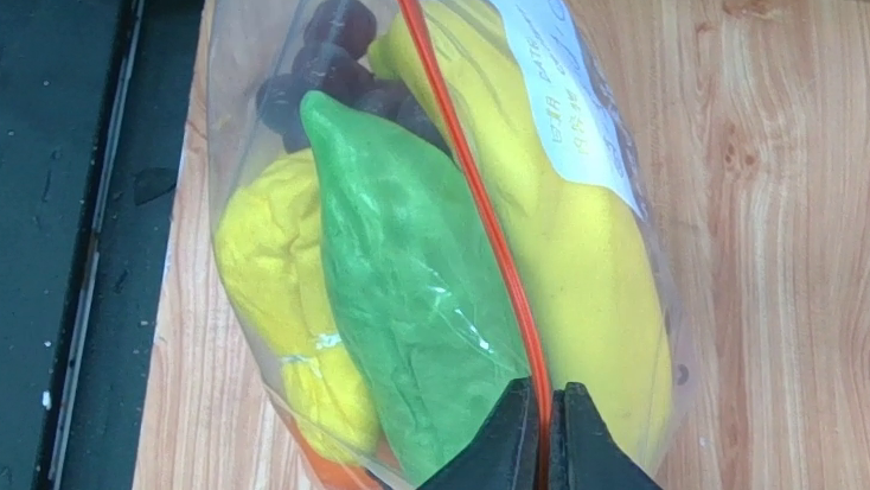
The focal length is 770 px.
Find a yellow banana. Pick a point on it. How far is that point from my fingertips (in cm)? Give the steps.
Where the fingertips would meet: pixel (538, 402), depth ≈ 14.9 cm
Yellow banana: pixel (569, 223), depth ≈ 17.2 cm
Forward = object depth - fingertip depth = 17.2 - 14.9 = 2.3 cm
Right of the fingertips ≈ 0.7 cm
Down from the fingertips ≈ -3.7 cm
Total distance = √(forward² + right² + down²) = √(2.3² + 0.7² + (-3.7)²) = 4.4 cm
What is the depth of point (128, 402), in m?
0.34
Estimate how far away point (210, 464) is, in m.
0.33
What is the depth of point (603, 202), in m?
0.17
